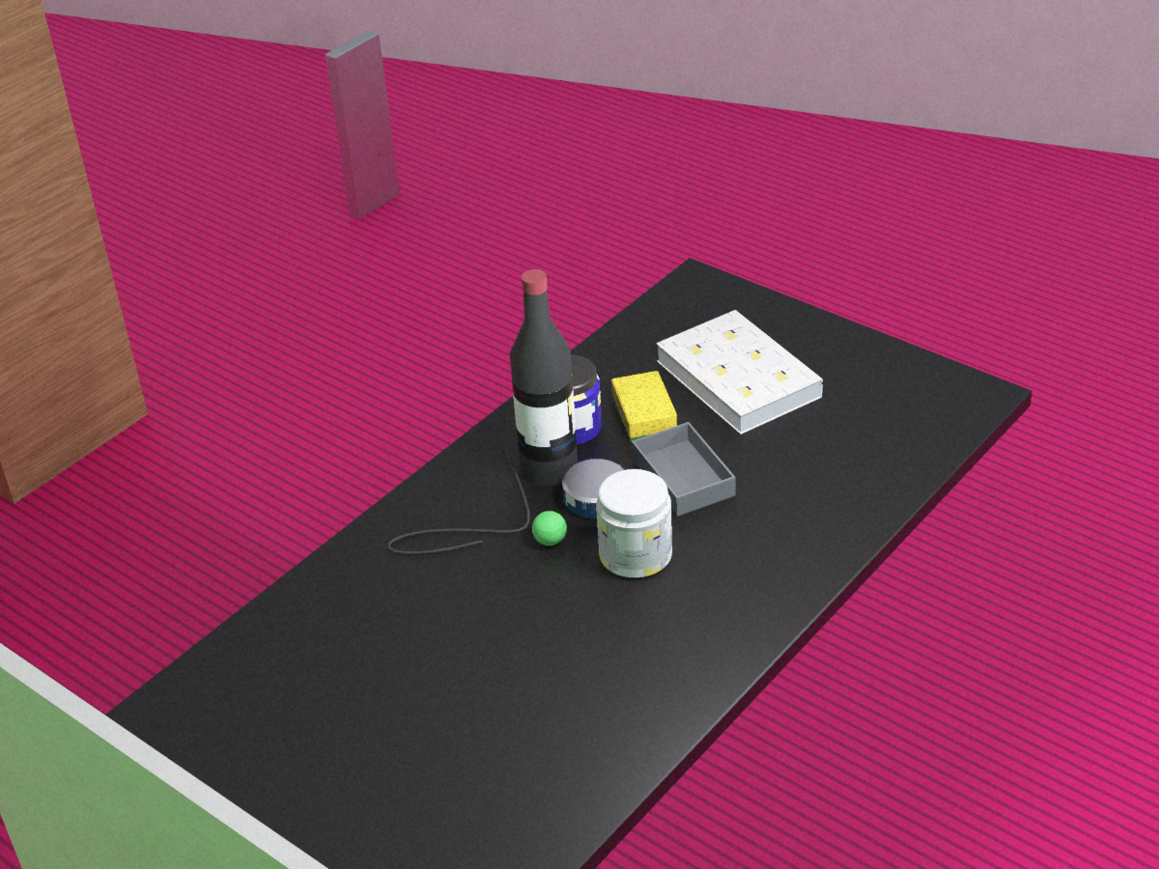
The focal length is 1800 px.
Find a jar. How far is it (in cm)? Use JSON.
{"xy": [634, 523], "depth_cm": 213.5}
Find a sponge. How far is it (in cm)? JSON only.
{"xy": [643, 405], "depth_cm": 240.0}
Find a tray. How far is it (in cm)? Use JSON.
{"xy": [685, 467], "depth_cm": 234.4}
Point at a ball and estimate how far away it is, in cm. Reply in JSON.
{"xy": [549, 528], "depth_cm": 221.8}
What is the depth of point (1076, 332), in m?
4.067
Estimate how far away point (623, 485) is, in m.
2.165
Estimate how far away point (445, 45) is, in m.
5.173
